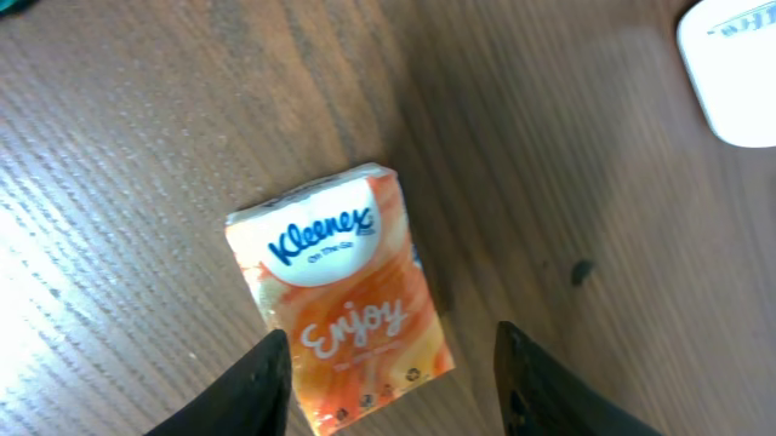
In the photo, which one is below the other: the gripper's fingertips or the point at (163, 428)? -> the point at (163, 428)
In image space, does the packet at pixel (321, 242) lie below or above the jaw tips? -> above
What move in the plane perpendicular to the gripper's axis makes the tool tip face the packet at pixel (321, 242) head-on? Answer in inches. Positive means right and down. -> (-0.7, -0.7)
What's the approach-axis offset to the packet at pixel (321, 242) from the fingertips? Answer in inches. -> 1.0
